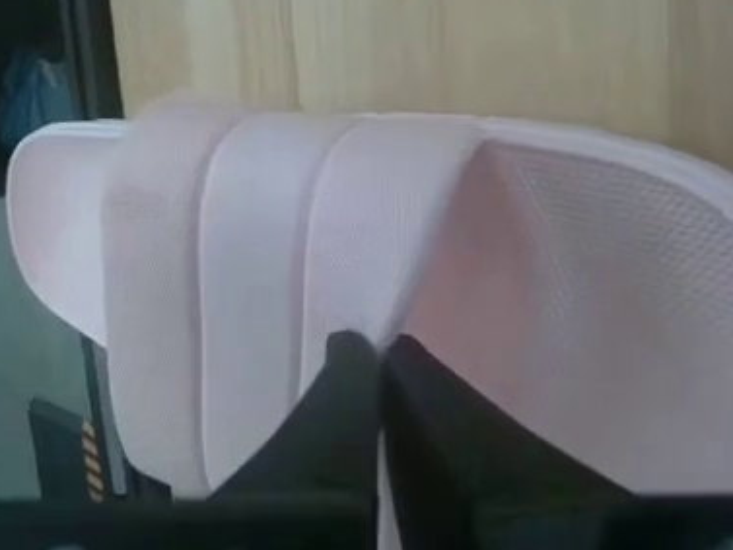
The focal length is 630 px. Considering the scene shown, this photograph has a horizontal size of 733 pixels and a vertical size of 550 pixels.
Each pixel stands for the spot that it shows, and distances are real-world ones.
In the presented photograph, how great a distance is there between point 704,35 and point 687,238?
37 millimetres

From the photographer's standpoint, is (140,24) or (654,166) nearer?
(654,166)

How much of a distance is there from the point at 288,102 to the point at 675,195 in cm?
10.8

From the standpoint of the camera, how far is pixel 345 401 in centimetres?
7.5

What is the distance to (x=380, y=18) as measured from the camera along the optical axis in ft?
0.496

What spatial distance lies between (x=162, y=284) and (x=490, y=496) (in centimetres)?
9.2

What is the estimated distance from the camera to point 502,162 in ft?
0.382

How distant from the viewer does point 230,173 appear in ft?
0.397

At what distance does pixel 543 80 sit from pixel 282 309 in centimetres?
7.1

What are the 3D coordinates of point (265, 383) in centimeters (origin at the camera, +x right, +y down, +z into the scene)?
(-2.0, 2.1, 12.1)

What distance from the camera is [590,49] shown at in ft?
0.406

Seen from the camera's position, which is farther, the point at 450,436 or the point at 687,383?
the point at 687,383

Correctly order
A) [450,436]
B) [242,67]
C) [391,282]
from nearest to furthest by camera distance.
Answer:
[450,436] < [391,282] < [242,67]

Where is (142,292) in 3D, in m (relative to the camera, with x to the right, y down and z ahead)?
(-0.048, 0.004, 0.132)

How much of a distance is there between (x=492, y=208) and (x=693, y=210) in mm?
34

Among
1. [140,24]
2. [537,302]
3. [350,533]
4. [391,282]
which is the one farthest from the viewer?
[140,24]

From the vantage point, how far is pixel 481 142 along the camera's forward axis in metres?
0.115

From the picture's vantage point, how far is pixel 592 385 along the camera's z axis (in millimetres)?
122

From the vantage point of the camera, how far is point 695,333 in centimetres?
10.8

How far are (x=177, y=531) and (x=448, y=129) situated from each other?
0.093 meters

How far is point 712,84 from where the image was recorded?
0.370 ft

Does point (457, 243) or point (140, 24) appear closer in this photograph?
point (457, 243)

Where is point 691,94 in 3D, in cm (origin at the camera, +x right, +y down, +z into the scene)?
(5.8, -3.2, 11.5)
